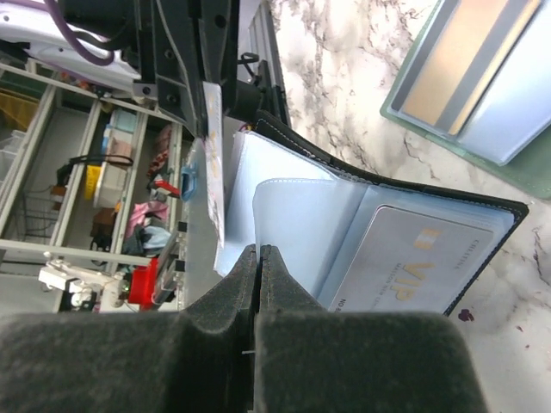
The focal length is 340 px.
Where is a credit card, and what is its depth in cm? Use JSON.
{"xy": [414, 262], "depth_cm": 15.8}
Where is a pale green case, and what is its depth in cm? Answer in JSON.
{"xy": [527, 172], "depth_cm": 18.1}
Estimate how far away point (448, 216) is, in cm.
14.5
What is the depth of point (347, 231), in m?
0.161
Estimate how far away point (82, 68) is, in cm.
71.4
